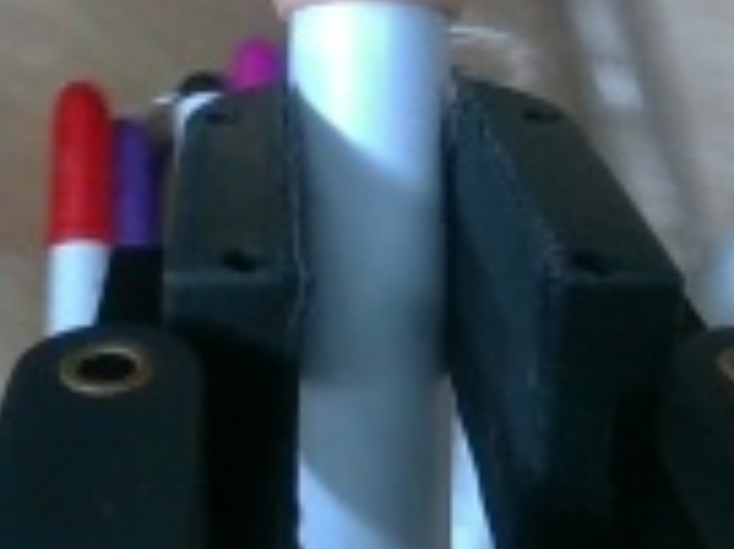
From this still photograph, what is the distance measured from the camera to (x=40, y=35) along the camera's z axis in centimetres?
36.0

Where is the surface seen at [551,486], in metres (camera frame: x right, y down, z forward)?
(0.012, 0.013, 0.080)

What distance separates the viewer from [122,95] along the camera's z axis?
1.127ft

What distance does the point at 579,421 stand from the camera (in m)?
0.078

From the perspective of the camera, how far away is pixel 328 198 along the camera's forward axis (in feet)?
0.310

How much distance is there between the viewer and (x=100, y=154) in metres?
0.301

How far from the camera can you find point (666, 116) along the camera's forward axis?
0.533 feet

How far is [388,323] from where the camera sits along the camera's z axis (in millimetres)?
94

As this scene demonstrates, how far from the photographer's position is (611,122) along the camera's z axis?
0.162 m

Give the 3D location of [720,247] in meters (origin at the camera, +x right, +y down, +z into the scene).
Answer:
(0.080, -0.007, 0.280)

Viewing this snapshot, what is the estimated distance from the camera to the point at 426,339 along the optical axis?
9.5 cm
